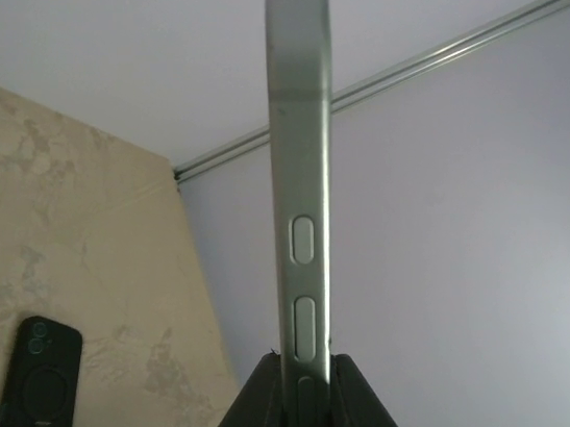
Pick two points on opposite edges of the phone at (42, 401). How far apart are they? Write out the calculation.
True size ~ 7.1 cm
Endpoints: (3, 394), (73, 408)
Size in pixels = sqrt((73 - 3)**2 + (408 - 394)**2) = 71 px
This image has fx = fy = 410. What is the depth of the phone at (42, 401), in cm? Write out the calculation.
Distance from the camera = focal length * true size / size in pixels = 410 * 7.1 / 71 = 41.0 cm
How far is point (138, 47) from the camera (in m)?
0.525
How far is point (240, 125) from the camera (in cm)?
82.2
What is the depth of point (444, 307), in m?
0.762
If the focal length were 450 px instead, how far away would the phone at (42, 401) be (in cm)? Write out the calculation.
Distance from the camera = focal length * true size / size in pixels = 450 * 7.1 / 71 = 45.0 cm
